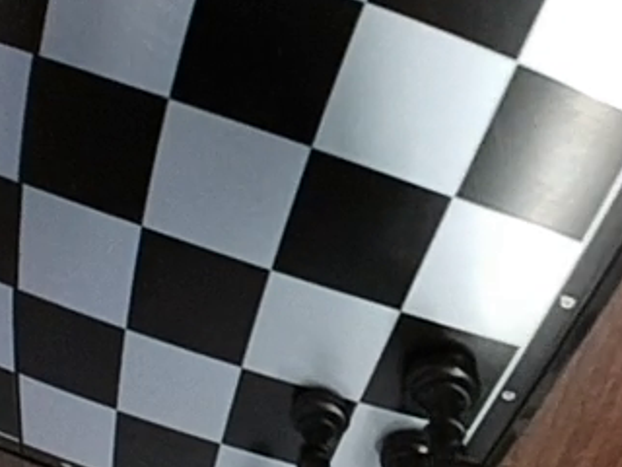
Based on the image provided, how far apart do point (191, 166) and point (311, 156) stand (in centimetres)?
2.6

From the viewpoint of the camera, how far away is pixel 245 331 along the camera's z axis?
15.9cm

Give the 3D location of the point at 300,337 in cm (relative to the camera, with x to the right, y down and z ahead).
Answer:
(-0.3, 2.5, 15.8)

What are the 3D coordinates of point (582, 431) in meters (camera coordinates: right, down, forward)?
(0.083, 0.063, 0.186)

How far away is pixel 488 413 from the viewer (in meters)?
0.163

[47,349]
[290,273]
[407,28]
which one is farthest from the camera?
[47,349]

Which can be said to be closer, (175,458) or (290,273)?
(290,273)

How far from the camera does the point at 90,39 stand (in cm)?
12.8

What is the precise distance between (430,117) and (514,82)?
0.71 inches

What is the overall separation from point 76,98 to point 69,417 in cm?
9.9

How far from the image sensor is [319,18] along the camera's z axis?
0.394ft

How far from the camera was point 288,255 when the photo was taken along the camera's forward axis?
147 mm

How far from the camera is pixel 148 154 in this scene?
139 mm

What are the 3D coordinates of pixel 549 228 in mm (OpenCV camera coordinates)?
(51, -1, 135)

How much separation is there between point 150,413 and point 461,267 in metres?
0.097

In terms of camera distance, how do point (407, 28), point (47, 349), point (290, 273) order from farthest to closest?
point (47, 349), point (290, 273), point (407, 28)

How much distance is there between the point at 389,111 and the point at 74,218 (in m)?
0.077

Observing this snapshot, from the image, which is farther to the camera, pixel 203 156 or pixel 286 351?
pixel 286 351

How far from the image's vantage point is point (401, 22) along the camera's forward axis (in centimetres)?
11.8

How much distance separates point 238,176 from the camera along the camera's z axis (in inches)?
5.45

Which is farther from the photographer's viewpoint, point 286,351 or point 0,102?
point 286,351

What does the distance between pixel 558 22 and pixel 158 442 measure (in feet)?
0.504

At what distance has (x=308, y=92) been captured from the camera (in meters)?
0.128
